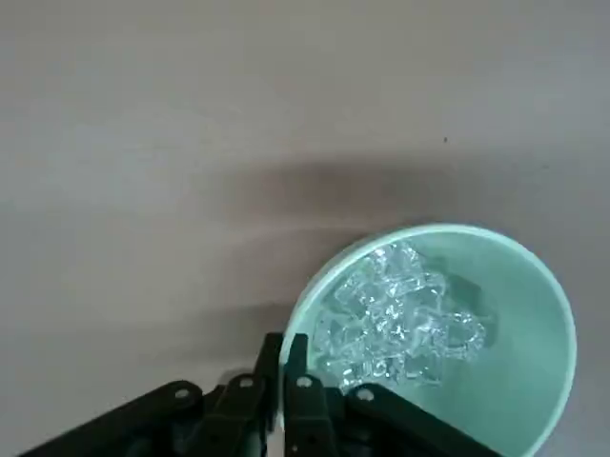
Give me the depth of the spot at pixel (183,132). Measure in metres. ~0.185 m
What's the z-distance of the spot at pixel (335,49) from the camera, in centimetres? ~18.2 cm
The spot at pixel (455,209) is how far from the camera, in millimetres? ~198 mm
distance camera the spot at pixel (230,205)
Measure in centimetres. ~19.2 cm
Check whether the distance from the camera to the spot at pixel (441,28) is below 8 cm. No
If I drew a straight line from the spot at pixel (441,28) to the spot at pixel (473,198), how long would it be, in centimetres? ~8.8 cm
